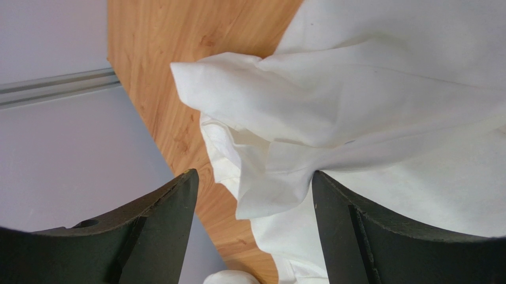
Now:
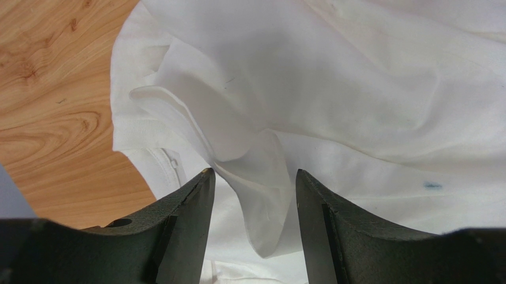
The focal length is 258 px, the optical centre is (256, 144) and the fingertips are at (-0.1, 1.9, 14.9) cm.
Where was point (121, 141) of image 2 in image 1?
[217, 176]
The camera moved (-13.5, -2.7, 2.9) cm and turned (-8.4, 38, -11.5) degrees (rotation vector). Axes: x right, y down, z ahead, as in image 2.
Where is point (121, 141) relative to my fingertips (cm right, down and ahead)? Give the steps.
Match in image 1: (217, 176)
Lens distortion: small
With the camera's turn undone = (217, 176) rotated by (8.4, -38, 11.5) degrees = (-19, 107)
Shift in x = -19 − 121 = -140 px
Pixels from centre = -19 − 256 = -275 px
Depth = (focal length × move right − pixels from centre × move ahead) ÷ shift = (258 × (-13.5) − (-275) × 2.9) ÷ (-140) = (-3483 − (-797.5)) ÷ (-140) = -2685.5 ÷ (-140) = 19.2 cm
Right of the camera = (x − centre x) × depth ÷ focal length = (121 − 256) × 19.2 ÷ 258 = -10.0 cm
Down from the camera = (y − centre y) × depth ÷ focal length = (141 − 144) × 19.2 ÷ 258 = -0.2 cm
Offset = (right, down, depth) − fingertips = (-10.0, -0.2, 19.2) − (-0.1, 1.9, 14.9) = (-9.9, -2.1, 4.3) cm
Is that point where the fingertips would close? no
